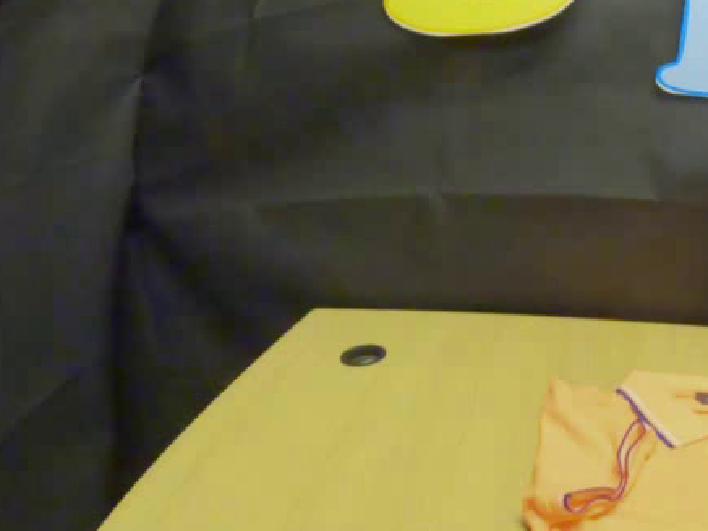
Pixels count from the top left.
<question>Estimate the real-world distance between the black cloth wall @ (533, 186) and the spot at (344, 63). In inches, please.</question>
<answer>15.2</answer>
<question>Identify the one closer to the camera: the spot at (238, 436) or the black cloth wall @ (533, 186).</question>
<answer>spot at (238, 436)</answer>
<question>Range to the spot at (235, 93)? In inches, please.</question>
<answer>34.9</answer>
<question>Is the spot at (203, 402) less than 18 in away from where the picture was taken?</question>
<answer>no</answer>
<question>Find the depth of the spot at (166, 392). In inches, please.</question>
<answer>41.6</answer>
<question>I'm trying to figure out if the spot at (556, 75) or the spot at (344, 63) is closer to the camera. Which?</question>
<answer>spot at (556, 75)</answer>
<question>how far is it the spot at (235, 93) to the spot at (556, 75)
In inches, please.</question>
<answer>21.4</answer>
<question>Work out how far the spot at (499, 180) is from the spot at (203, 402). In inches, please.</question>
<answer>30.7</answer>
